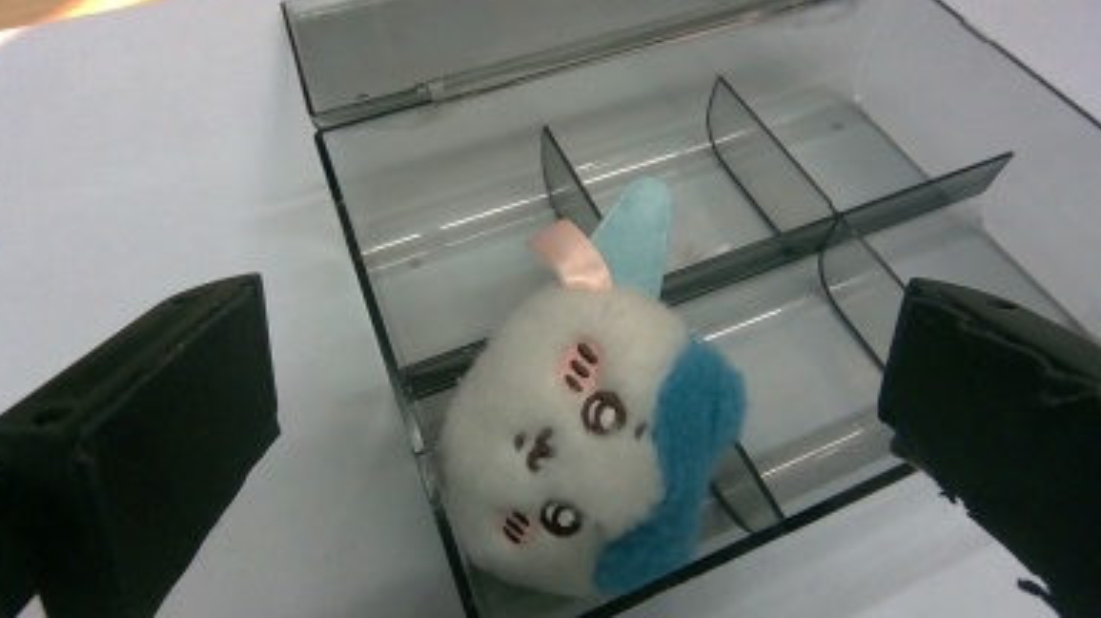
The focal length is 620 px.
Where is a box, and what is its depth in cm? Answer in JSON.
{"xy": [716, 61], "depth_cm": 19.2}
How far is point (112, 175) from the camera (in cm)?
20.6
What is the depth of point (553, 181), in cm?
18.6
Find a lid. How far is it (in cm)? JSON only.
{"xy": [430, 35], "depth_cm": 24.5}
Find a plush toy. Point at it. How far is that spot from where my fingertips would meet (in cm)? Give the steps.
Where the fingertips would meet: at (570, 316), depth ≈ 11.4 cm
Plush toy: at (596, 413), depth ≈ 11.6 cm
Forward = object depth - fingertip depth = 11.6 - 11.4 = 0.2 cm
Right of the fingertips ≈ 0.5 cm
Down from the fingertips ≈ 1.8 cm
Straight-line distance = √(forward² + right² + down²) = √(0.2² + 0.5² + 1.8²) = 1.9 cm
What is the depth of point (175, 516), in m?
0.068
